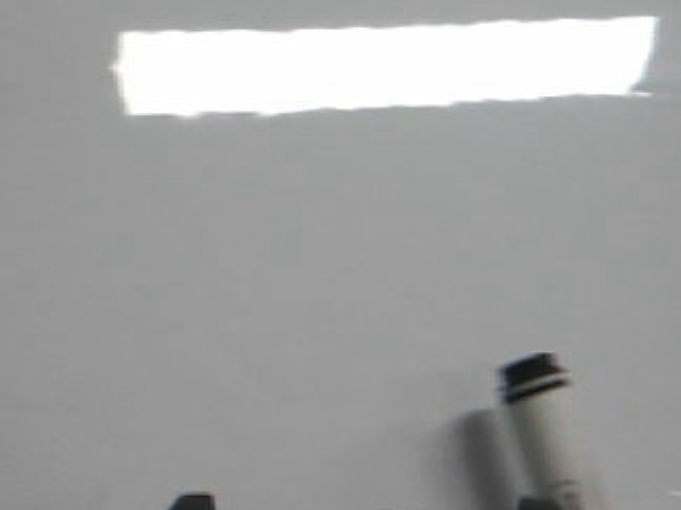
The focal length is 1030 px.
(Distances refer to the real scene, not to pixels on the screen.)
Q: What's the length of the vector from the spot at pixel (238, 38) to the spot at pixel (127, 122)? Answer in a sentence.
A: From the spot at pixel (238, 38) to the spot at pixel (127, 122) it is 3.7 cm.
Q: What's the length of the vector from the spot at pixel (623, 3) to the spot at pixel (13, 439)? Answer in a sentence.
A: From the spot at pixel (623, 3) to the spot at pixel (13, 439) it is 20.0 cm.
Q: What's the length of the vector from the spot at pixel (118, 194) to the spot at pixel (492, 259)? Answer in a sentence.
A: From the spot at pixel (118, 194) to the spot at pixel (492, 259) it is 9.4 cm.
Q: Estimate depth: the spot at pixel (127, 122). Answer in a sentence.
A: Looking through the camera, the spot at pixel (127, 122) is about 25.1 cm away.
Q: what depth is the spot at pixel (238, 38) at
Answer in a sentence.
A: Looking through the camera, the spot at pixel (238, 38) is about 26.4 cm away.
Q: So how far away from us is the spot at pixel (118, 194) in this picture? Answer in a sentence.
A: Measured from the camera, the spot at pixel (118, 194) is 24.6 cm away.
